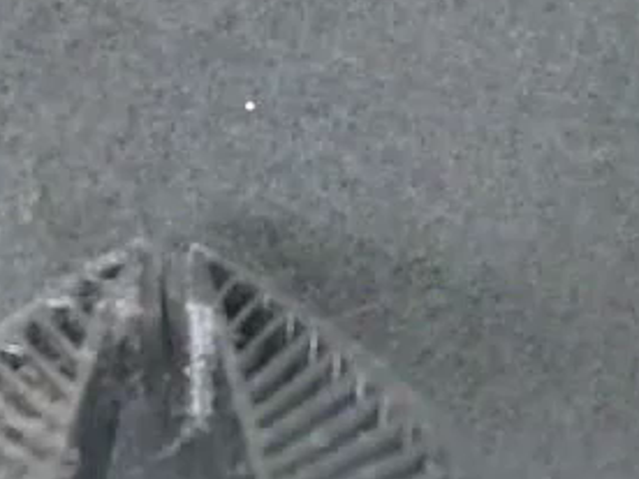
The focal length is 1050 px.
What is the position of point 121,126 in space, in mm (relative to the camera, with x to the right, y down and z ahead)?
(-26, -15, 134)

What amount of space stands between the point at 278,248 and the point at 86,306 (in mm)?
32

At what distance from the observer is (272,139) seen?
0.138 metres

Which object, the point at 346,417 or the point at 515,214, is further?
the point at 515,214

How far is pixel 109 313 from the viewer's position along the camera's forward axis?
115mm

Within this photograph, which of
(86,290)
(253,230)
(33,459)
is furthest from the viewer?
(253,230)

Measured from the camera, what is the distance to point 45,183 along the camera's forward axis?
0.133 m

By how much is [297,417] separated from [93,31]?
0.060 meters

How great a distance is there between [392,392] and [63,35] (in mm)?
64

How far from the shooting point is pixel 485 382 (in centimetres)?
14.4

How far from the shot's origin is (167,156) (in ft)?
0.445

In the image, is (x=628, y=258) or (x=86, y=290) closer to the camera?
(x=86, y=290)

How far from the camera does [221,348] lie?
0.114 m

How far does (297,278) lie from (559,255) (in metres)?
0.035

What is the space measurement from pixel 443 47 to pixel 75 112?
0.050 meters

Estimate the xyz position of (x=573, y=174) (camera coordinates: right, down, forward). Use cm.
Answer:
(3.4, -0.9, 14.5)

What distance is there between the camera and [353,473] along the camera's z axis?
95 mm

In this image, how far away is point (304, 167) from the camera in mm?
139

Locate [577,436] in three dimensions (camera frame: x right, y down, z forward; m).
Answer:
(0.034, 0.026, 0.146)

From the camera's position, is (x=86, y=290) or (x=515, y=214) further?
(x=515, y=214)

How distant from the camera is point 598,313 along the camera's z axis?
14.6 centimetres

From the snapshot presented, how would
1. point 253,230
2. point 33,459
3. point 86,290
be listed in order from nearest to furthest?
point 33,459 < point 86,290 < point 253,230

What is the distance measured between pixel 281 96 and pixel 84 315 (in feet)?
0.137
